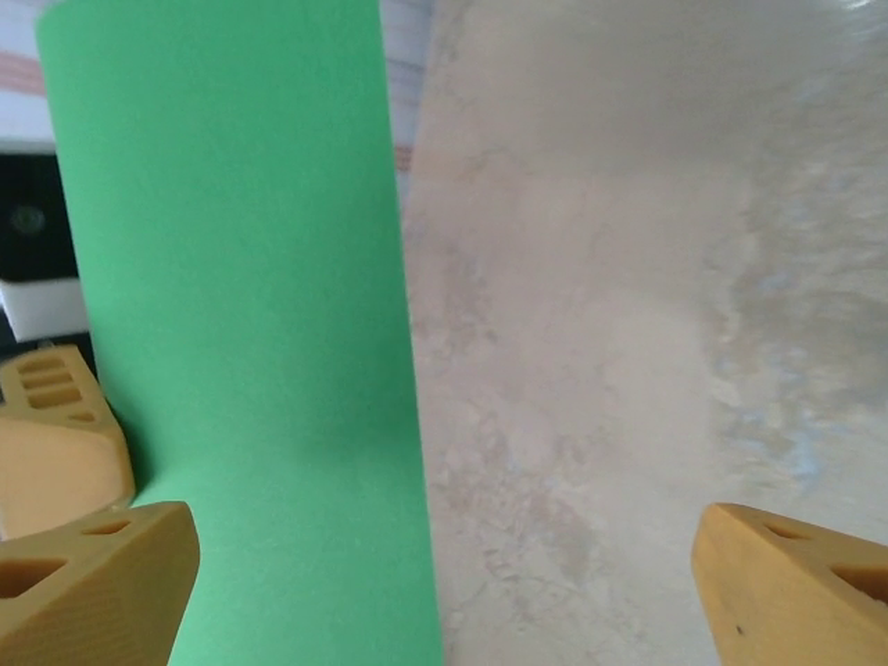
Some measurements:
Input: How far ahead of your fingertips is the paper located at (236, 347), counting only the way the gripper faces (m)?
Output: Approximately 0.03 metres
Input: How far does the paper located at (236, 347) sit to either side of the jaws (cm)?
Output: Left by 5 centimetres
